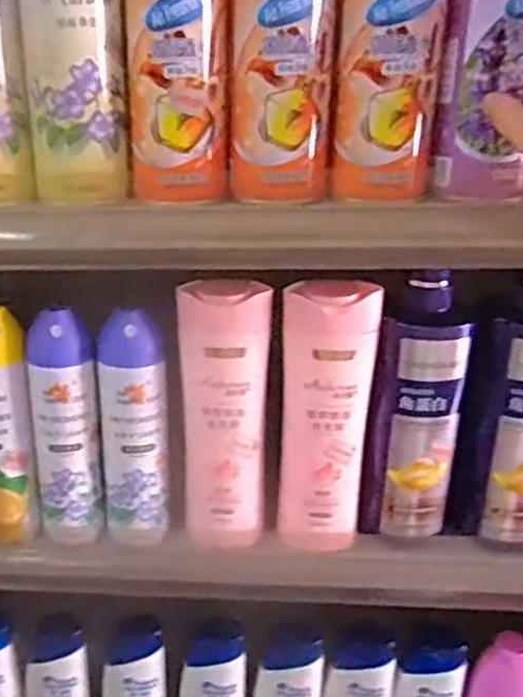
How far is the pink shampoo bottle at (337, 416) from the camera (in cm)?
53.7
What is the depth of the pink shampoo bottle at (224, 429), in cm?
53.9
